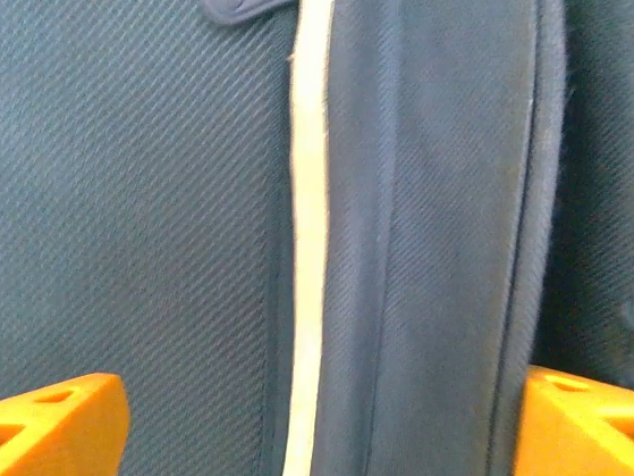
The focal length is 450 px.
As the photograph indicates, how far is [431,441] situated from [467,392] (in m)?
0.014

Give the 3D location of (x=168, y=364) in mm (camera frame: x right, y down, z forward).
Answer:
(-42, 36, 125)

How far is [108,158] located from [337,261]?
72mm

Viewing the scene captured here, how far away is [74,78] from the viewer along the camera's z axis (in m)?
0.120

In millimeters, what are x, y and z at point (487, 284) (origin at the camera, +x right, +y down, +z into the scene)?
(32, 9, 84)

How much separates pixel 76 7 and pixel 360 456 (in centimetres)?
13.6

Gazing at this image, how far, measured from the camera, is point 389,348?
3.84 inches

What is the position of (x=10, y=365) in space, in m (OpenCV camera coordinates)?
(-0.092, 0.038, 0.131)

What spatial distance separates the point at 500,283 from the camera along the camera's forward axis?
8.2cm

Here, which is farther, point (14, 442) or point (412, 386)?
point (412, 386)

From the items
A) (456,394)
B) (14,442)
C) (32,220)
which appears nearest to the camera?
(14,442)

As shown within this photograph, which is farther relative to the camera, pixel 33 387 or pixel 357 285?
pixel 33 387

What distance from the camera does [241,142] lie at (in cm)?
11.2

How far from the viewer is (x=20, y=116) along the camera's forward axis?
0.122 m

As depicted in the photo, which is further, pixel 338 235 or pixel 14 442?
pixel 338 235

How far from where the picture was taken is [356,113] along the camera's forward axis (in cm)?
9.6

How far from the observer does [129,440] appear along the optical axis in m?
0.129

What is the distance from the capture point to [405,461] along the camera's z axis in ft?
0.317

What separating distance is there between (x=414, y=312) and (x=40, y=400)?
0.237 feet

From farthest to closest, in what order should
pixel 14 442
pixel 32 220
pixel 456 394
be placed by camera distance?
pixel 32 220 → pixel 456 394 → pixel 14 442

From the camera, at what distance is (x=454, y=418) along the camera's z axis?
0.292ft

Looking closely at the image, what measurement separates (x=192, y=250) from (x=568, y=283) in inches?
3.48

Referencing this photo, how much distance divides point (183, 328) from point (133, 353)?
0.018 metres
